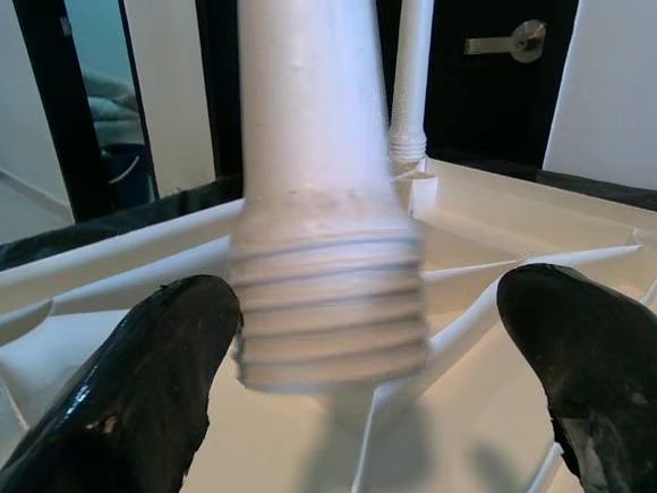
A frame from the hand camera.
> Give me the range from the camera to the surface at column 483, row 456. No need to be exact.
Roughly 20cm.
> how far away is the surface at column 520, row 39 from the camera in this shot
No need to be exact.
Roughly 71cm.
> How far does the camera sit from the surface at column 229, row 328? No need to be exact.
Roughly 9cm.
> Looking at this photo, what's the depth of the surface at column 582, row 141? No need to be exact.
Roughly 62cm.
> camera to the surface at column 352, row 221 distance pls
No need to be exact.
Roughly 10cm.
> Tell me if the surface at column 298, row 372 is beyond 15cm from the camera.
No.
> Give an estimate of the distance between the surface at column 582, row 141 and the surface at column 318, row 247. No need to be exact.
Roughly 64cm.
